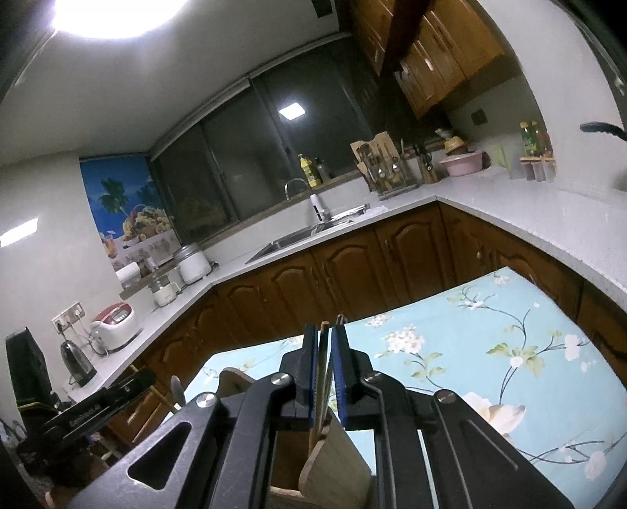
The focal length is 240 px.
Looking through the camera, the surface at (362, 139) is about 1.62 metres away.
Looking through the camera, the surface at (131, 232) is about 1.57 metres away.
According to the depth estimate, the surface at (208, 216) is 2.07 metres from the camera.
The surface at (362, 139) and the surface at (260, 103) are 0.92 metres apart.
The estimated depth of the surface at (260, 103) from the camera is 1.64 metres.
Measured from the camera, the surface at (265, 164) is 1.84 metres away.
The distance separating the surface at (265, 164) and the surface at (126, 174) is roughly 1.38 metres.
